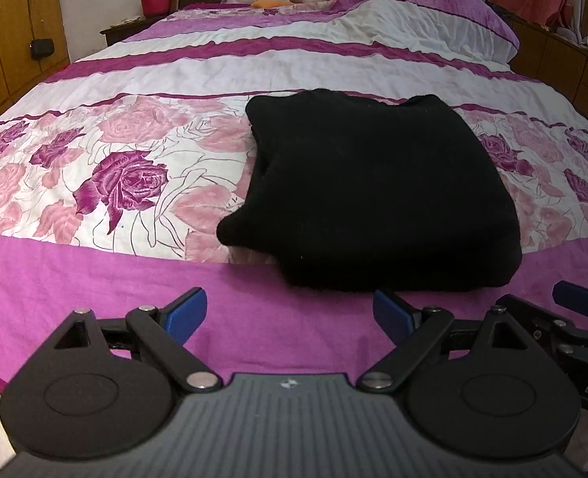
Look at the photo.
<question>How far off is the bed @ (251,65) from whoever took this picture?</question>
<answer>Approx. 44.7 cm.</answer>
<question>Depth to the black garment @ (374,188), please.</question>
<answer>Approx. 17.7 cm.</answer>
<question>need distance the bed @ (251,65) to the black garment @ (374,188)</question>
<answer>Approx. 40.0 cm.</answer>
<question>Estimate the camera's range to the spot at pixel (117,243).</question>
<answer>Approx. 19.5 cm.</answer>
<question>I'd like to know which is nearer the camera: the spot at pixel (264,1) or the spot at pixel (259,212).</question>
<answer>The spot at pixel (259,212).</answer>
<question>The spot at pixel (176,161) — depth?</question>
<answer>Approx. 25.6 cm.</answer>
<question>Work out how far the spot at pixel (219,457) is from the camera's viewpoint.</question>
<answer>Approx. 4.0 cm.</answer>
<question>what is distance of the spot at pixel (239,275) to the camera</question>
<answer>Approx. 19.3 cm.</answer>
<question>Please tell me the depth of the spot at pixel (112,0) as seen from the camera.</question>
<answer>Approx. 140.5 cm.</answer>
